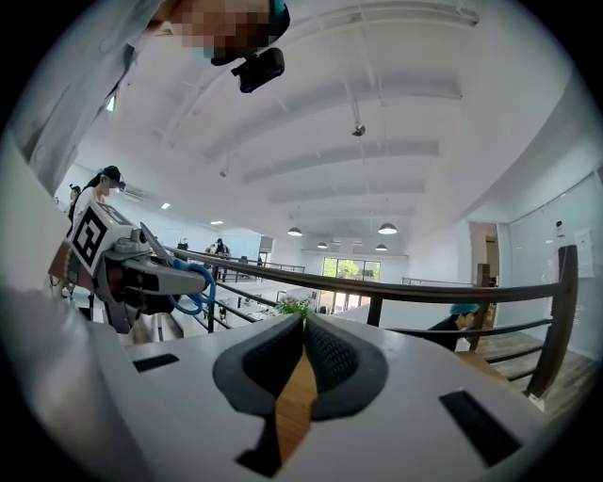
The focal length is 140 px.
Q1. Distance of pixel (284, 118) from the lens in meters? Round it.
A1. 2.8 m.

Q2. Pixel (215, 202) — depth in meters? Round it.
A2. 5.0 m.

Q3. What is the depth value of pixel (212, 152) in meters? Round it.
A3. 3.6 m.

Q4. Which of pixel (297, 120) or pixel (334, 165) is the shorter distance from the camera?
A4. Pixel (297, 120).

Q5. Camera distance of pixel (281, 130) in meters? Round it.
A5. 3.1 m.

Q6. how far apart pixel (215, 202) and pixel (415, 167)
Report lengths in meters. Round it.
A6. 7.1 m.

